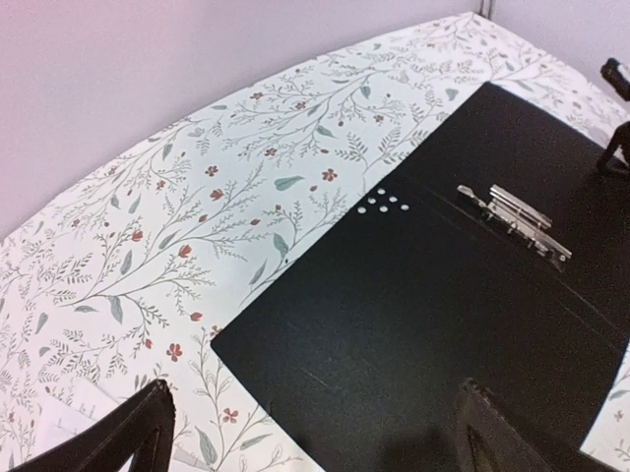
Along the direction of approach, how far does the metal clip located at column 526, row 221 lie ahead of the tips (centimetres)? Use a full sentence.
Projected onto the approach axis, the distance from the fingertips to the metal clip located at column 526, row 221 comes to 20.2 cm.
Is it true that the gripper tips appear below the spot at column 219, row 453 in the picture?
No.
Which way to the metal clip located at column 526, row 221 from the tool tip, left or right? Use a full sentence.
In the photo, the metal clip located at column 526, row 221 is found to the right of the gripper.
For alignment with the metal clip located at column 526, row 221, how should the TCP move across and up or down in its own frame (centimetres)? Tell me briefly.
The gripper should go 20.9 cm right and 2.5 cm down.
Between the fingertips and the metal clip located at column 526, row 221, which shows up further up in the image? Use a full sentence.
In the image, the metal clip located at column 526, row 221 appears further up.
